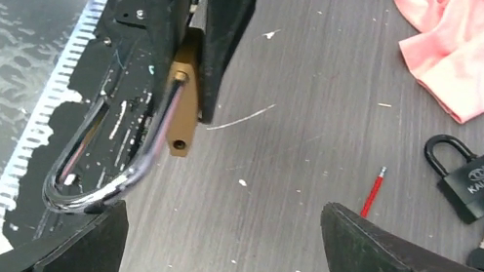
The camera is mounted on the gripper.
Q: How far past the fingertips, in the pointing direction, is the lock @ x=478, y=188?
A: To be level with the lock @ x=478, y=188, the gripper must still advance 12.6 centimetres.
Q: From the jaws, how far left or right is the shackle @ x=443, y=137?
A: The TCP must translate sideways to align with the shackle @ x=443, y=137, by 22.1 centimetres to the right.
Q: gripper to the lock @ x=478, y=188: go left or go right?
A: To center on the lock @ x=478, y=188, the arm must translate right.
Q: Report the depth value at the shackle @ x=443, y=137.
A: From where the picture was taken, the shackle @ x=443, y=137 is about 38.9 centimetres away.
